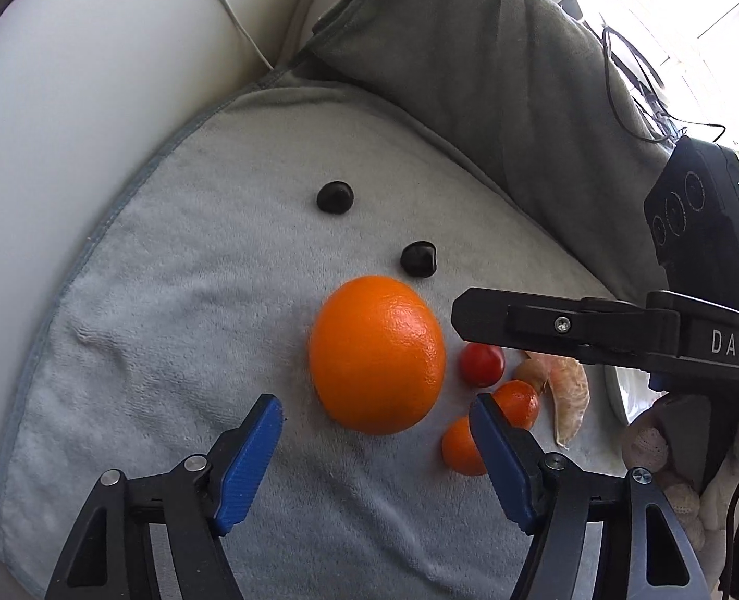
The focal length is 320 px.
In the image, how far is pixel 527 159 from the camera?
27.9 centimetres

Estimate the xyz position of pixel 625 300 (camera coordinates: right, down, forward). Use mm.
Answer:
(400, -4, 383)

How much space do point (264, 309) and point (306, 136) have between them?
15.6 cm

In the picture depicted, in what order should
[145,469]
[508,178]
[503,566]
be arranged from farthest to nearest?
[508,178]
[503,566]
[145,469]

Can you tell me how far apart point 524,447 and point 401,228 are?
0.630 ft

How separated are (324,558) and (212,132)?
29.3cm

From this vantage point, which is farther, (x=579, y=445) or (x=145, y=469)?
(x=579, y=445)

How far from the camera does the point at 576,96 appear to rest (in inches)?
7.19

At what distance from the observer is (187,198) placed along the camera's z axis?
0.18 m

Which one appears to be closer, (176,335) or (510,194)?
(176,335)

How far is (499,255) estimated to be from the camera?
283 millimetres

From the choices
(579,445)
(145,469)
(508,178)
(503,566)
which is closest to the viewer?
(145,469)

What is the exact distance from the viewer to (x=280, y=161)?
0.22m

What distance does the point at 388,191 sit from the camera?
0.25 m

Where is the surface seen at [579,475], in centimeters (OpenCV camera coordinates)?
(5.4, 4.5, 6.1)

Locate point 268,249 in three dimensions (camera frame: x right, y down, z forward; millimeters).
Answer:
(-62, -31, 186)

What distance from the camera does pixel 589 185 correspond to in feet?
0.86

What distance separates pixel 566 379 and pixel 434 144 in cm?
26.1

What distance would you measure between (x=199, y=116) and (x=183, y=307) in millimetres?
167

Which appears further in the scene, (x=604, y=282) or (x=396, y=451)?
(x=604, y=282)

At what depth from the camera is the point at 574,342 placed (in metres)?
0.10

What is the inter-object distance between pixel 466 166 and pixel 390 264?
0.589 ft

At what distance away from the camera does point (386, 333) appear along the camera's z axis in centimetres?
12.5
